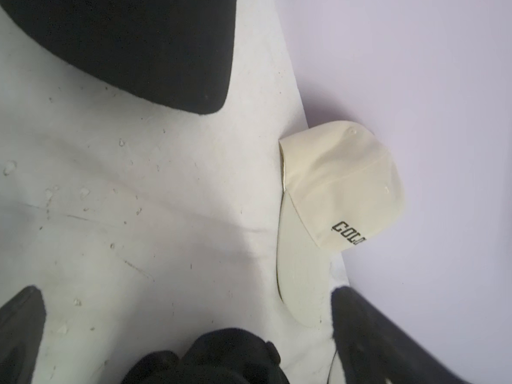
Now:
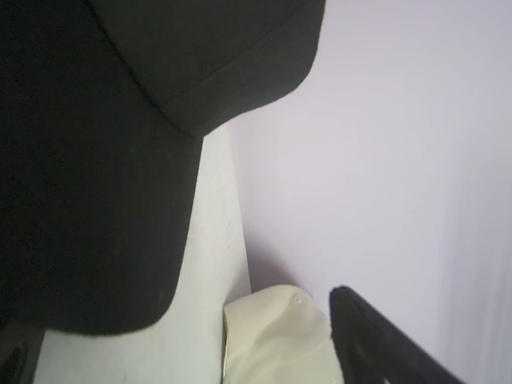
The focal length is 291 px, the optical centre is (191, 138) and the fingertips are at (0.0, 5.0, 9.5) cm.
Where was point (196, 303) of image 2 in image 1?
[250, 132]
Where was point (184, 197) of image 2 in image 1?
[223, 28]
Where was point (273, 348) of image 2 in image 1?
[329, 168]
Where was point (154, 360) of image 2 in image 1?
[217, 161]
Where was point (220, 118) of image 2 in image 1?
out of view
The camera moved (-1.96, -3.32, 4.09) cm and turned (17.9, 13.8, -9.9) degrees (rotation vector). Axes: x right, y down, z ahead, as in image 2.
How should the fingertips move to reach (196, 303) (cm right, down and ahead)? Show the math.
In image 1: (250, 132)
Lens distortion: small, but non-square pixels can throw off triangulation
Depth ≈ 20.9 cm
Right of the camera ≈ 0.4 cm
Down from the camera ≈ 11.2 cm
From the fingertips = (right, down, depth) − fingertips = (0.4, 11.2, 20.9) − (0.0, 5.0, 9.5) = (0.4, 6.2, 11.4) cm
Between the fingers? no
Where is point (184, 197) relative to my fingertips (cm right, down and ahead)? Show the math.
In image 1: (223, 28)
Lens distortion: small, but non-square pixels can throw off triangulation
Depth ≈ 15.6 cm
Right of the camera ≈ -0.3 cm
Down from the camera ≈ 3.0 cm
From the fingertips = (right, down, depth) − fingertips = (-0.3, 3.0, 15.6) − (0.0, 5.0, 9.5) = (-0.3, -2.0, 6.1) cm
Between the fingers? no
